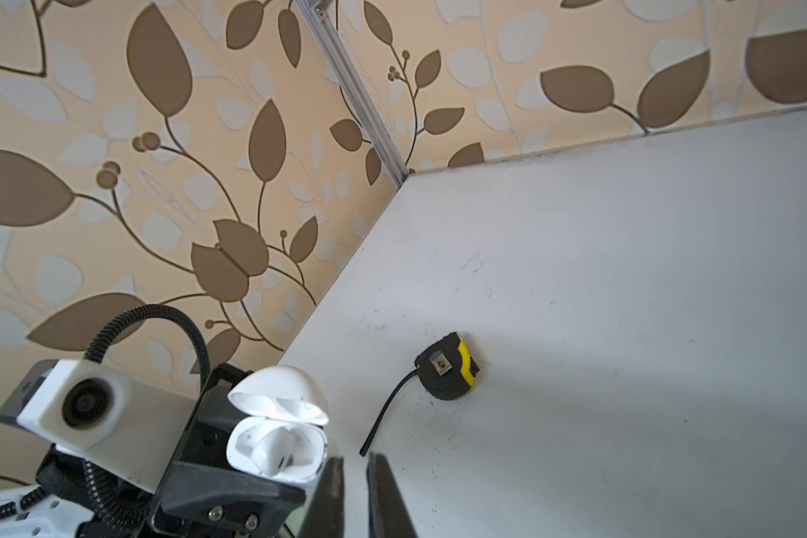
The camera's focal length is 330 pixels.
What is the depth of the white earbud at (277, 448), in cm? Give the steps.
Physical span ≈ 1.8 cm
Opposite edges: (257, 466), (292, 436)
Span in the image = √((292 − 257)² + (466 − 436)²) = 46 px
Depth = focal length × physical span / span in the image = 330 × 1.8 / 46 = 12.9 cm
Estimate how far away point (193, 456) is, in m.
0.187
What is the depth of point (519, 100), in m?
0.607
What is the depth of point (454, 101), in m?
0.679
